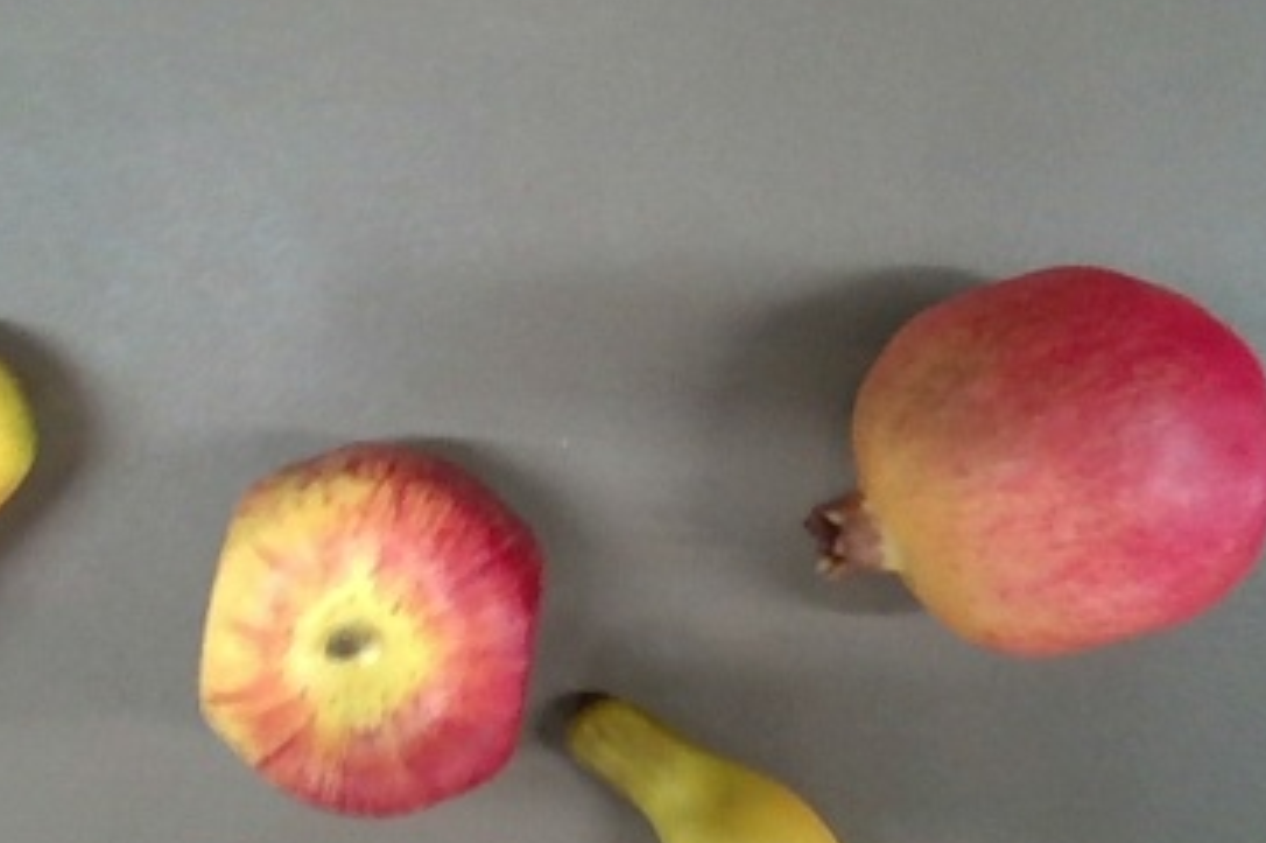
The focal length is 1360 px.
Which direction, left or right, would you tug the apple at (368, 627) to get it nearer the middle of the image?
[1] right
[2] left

1

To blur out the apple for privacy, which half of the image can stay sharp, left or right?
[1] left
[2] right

2

